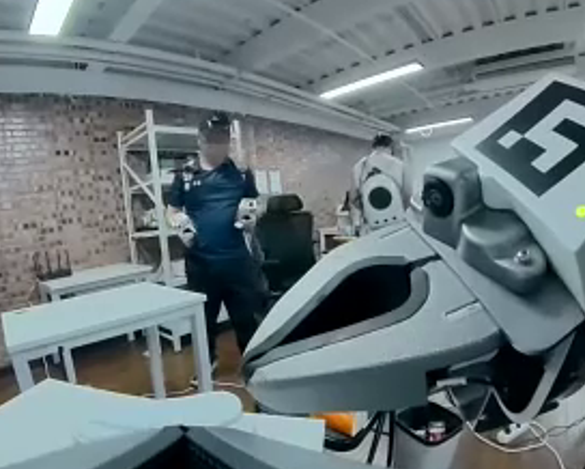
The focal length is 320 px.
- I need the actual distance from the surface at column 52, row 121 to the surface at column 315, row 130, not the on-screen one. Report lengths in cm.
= 379.9
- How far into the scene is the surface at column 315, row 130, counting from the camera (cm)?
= 514.4
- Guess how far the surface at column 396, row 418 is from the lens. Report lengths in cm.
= 113.6
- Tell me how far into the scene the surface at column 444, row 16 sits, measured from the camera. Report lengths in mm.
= 3149
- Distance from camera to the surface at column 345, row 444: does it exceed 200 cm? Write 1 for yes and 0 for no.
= 0
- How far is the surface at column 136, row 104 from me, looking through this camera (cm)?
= 281.3
